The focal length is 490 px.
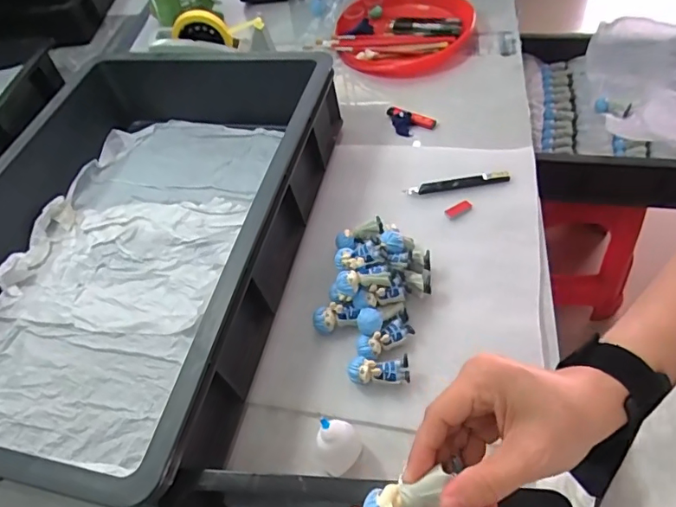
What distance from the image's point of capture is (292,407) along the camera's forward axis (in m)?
0.511

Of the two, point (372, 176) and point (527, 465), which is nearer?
point (527, 465)

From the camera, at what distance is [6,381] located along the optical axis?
1.859 feet

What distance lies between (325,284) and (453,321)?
15.4 cm

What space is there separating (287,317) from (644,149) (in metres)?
0.721

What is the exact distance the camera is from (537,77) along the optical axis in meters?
1.030

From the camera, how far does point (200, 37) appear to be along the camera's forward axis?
0.848 m

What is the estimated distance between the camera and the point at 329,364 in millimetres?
528

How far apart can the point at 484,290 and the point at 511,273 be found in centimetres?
3.8

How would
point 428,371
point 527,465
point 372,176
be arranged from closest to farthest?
point 527,465
point 428,371
point 372,176

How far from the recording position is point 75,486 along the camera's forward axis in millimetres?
377

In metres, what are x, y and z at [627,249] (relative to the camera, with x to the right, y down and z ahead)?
(0.664, -0.009, 1.112)

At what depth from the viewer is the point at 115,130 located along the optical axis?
0.822 metres

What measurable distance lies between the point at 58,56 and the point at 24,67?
0.148 metres

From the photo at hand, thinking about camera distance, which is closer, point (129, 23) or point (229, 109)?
point (229, 109)

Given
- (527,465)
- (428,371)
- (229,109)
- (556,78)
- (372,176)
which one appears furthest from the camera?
(556,78)

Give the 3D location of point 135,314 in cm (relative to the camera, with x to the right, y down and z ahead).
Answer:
(-24.9, 7.5, 60.9)

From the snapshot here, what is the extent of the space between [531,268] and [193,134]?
566 millimetres

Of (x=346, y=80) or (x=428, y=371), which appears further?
(x=346, y=80)

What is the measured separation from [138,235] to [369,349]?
37.4 centimetres

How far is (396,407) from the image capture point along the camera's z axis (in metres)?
0.497

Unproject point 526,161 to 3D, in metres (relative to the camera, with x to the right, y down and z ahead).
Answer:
(0.253, -0.123, 0.651)

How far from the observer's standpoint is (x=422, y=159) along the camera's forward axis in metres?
0.676
